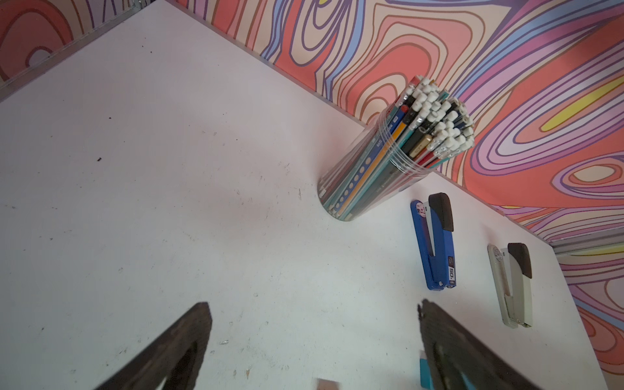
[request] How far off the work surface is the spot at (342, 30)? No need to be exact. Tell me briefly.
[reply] Measured up from the work surface, the spot at (342, 30) is at 0.10 meters.
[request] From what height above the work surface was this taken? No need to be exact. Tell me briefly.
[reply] The lens's height over the work surface is 0.26 meters.
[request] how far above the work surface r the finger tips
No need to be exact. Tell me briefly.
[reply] The fingertips are 0.16 meters off the work surface.
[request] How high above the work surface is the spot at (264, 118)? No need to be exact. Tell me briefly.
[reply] Relative to the work surface, the height of the spot at (264, 118) is 0.00 meters.
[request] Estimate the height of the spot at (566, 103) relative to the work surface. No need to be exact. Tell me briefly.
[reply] The spot at (566, 103) is 0.22 meters above the work surface.
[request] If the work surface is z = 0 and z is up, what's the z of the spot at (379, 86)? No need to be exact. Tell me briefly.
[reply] Measured up from the work surface, the spot at (379, 86) is at 0.06 meters.
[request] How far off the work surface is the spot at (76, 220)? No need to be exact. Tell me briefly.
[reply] Relative to the work surface, the height of the spot at (76, 220) is 0.00 meters.
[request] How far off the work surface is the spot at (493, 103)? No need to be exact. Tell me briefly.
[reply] Measured up from the work surface, the spot at (493, 103) is at 0.15 meters.
